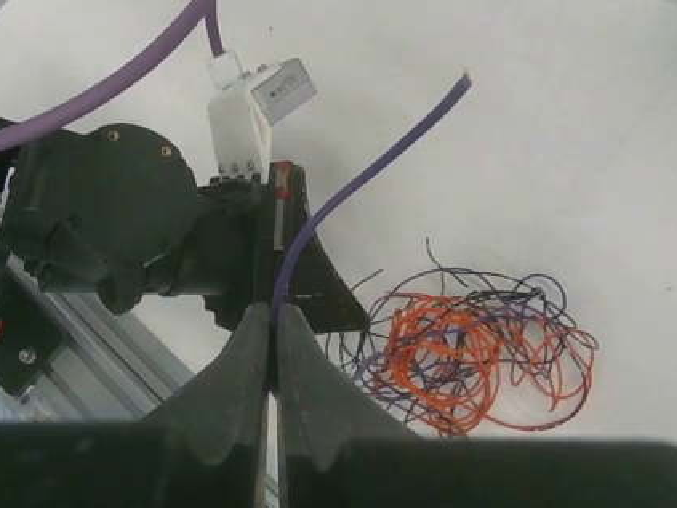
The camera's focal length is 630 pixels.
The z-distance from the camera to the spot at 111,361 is 19.5 inches.
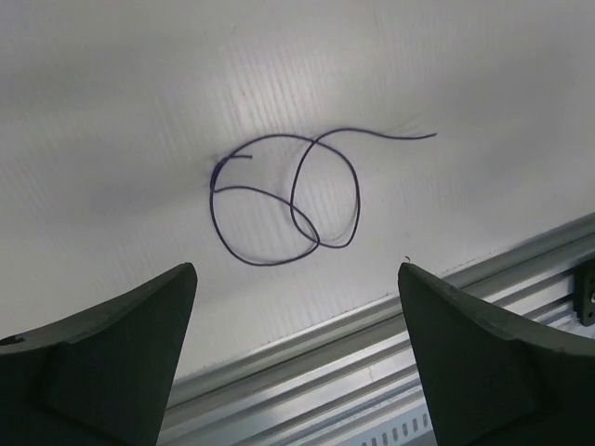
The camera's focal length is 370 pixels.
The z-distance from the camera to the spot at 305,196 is 9.7 inches.
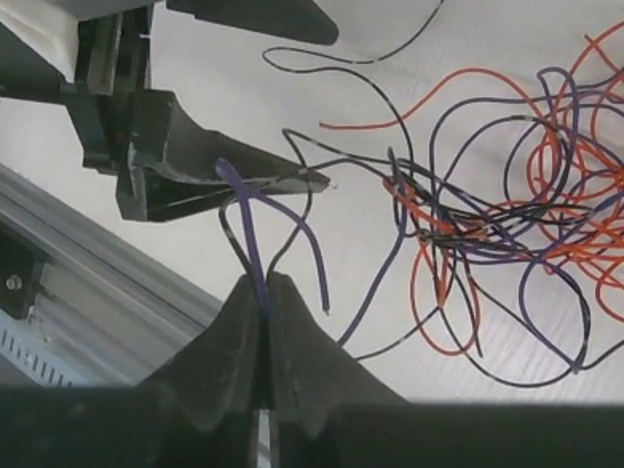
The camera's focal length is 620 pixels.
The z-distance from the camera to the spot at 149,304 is 18.8 inches.
